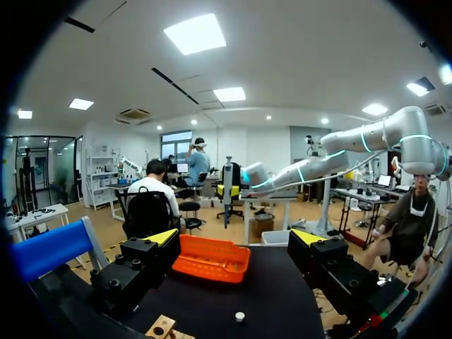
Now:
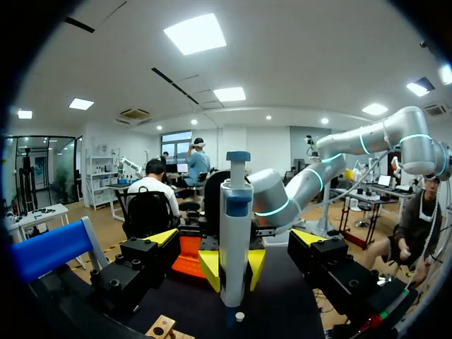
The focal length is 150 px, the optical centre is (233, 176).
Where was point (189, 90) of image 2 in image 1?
[189, 90]
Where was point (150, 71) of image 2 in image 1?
[150, 71]
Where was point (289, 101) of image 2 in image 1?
[289, 101]
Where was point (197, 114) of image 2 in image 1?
[197, 114]
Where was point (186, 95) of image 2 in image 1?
[186, 95]
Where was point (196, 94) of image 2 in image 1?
[196, 94]
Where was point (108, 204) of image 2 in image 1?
[108, 204]
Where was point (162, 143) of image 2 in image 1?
[162, 143]
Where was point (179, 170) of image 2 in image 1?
[179, 170]
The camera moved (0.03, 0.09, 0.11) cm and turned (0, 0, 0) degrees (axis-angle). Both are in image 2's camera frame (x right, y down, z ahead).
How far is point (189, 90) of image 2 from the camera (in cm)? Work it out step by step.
Same point in image 1: (189, 90)
Lens distortion: too large to triangulate
Estimated depth: about 257.5 cm
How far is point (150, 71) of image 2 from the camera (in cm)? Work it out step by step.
Same point in image 1: (150, 71)
Lens distortion: too large to triangulate
Estimated depth: about 163.9 cm
